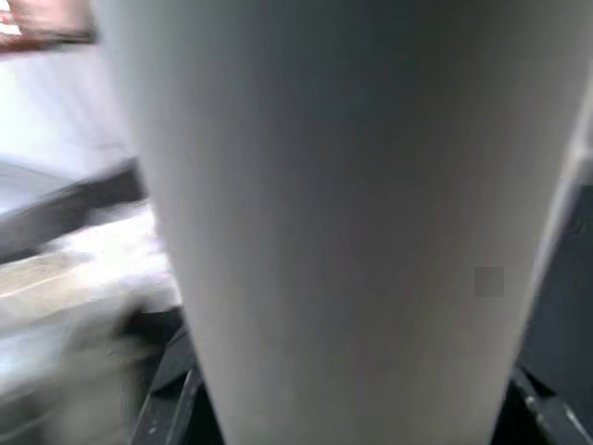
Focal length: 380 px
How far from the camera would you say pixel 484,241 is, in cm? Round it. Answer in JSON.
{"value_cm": 4}
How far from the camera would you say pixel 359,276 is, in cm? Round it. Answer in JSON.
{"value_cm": 4}
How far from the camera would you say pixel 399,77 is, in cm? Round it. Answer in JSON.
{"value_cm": 4}
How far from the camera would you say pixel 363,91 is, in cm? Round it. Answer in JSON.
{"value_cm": 4}
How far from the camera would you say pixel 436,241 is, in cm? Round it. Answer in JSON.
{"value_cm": 4}
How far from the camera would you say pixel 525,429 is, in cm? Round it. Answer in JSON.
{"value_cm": 6}
